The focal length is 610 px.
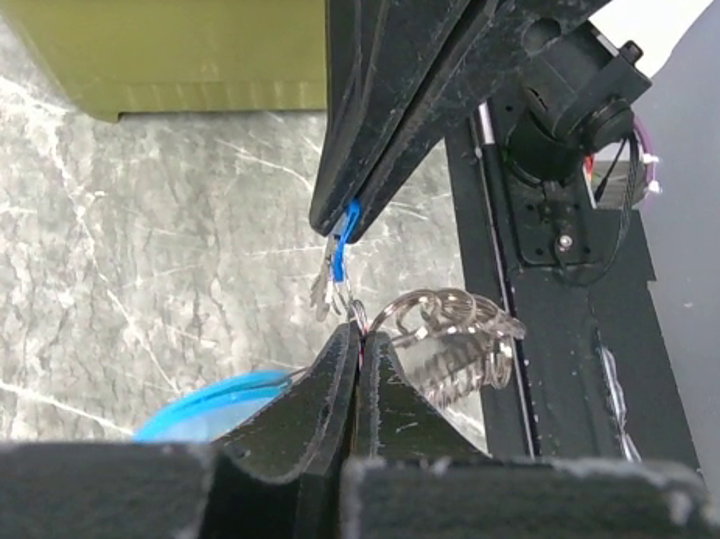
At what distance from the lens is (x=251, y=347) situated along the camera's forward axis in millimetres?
440

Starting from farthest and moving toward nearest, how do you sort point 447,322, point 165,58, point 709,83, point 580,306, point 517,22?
point 709,83, point 580,306, point 165,58, point 447,322, point 517,22

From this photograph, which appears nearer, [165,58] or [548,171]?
[165,58]

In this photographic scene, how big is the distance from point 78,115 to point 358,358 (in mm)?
471

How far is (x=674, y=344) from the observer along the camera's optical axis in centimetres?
46.1

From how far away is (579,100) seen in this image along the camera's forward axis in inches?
15.20

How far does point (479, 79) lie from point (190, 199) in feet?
1.262

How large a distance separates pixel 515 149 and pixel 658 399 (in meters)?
0.224

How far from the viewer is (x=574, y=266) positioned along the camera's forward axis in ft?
1.572

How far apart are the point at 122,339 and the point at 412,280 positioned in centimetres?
21.5

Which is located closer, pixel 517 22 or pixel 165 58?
pixel 517 22

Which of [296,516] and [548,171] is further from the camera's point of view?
[548,171]

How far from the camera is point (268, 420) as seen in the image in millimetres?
91

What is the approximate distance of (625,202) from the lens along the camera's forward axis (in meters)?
0.504

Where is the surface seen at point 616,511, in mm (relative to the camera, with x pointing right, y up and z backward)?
(14, -13, -31)

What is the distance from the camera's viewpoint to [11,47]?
532mm

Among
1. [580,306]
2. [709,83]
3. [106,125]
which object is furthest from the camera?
[709,83]

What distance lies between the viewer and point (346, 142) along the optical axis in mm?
158

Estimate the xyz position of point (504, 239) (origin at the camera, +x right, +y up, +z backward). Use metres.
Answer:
(0.117, 0.024, -0.487)

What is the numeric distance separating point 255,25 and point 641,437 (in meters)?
0.393

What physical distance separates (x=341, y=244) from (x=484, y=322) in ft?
0.171

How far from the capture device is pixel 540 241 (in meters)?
0.482

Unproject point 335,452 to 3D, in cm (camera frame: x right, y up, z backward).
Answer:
(-0.3, -2.3, -7.8)
